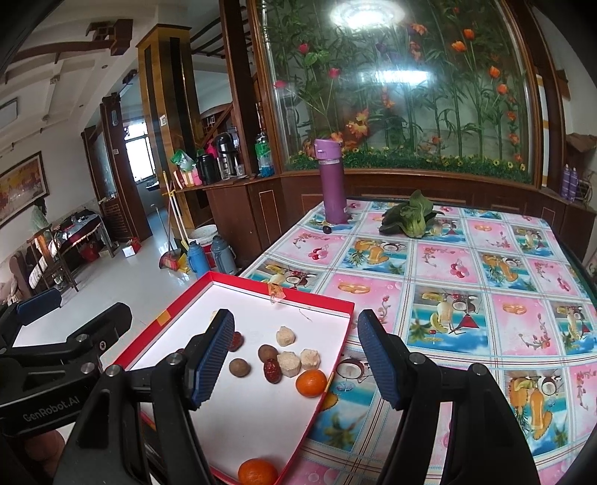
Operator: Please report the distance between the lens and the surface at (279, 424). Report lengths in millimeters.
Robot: 183 millimeters
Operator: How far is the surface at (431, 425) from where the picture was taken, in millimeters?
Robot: 43 millimeters
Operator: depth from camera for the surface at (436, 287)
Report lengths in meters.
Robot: 0.324 meters
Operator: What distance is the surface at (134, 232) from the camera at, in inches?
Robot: 117.5 inches
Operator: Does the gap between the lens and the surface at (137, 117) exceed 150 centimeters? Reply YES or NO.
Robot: YES
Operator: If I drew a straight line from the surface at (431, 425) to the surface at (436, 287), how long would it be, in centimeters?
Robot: 34.0 centimeters
